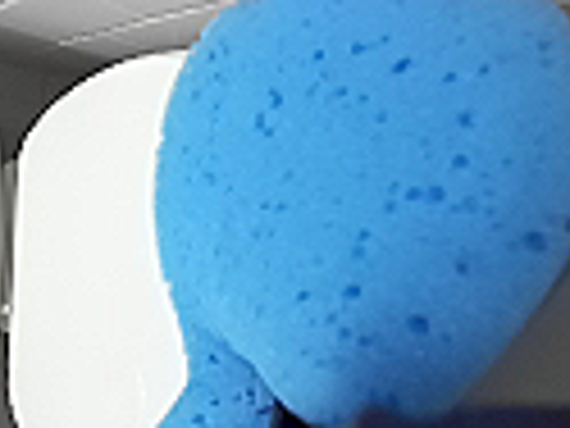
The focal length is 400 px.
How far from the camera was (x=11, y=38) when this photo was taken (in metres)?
0.480

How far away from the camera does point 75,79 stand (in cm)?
62.8

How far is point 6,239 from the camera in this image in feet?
1.460

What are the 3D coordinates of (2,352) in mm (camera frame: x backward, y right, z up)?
(-630, -479, -236)

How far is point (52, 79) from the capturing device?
610mm

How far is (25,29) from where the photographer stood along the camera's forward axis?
44.8 centimetres

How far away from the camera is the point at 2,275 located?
44.7 cm

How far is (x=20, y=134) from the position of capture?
58.6 cm

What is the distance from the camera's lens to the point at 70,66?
1.868 ft

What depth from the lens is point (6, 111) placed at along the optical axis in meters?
0.569
